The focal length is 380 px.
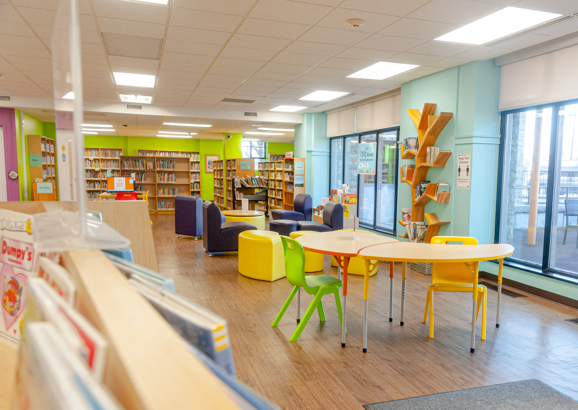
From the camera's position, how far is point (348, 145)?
9172mm

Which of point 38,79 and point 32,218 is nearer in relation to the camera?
point 32,218

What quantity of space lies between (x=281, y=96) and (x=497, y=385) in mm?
5910

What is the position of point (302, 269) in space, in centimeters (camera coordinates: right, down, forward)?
(11, 54, 323)

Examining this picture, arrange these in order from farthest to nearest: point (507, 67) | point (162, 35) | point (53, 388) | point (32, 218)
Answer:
point (507, 67), point (162, 35), point (32, 218), point (53, 388)

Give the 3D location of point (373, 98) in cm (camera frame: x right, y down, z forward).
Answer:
(167, -210, 754)

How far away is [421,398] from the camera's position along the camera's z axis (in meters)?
2.41

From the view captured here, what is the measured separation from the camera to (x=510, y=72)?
4773mm

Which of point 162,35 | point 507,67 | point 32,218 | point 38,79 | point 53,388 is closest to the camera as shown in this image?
point 53,388

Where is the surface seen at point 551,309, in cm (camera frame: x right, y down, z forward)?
(275, 110, 401)

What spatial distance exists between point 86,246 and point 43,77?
6589 millimetres

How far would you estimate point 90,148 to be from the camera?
13.6 m

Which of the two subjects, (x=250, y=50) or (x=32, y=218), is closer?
(x=32, y=218)

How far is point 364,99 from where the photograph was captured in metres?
7.81

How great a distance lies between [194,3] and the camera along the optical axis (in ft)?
10.7

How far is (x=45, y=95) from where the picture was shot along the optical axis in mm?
7375

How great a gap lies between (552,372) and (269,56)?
13.8ft

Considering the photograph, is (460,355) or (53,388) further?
(460,355)

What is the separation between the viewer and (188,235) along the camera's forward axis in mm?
8141

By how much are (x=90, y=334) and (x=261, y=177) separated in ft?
37.2

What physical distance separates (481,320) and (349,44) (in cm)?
317

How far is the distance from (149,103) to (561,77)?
281 inches

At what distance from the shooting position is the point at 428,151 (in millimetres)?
5406
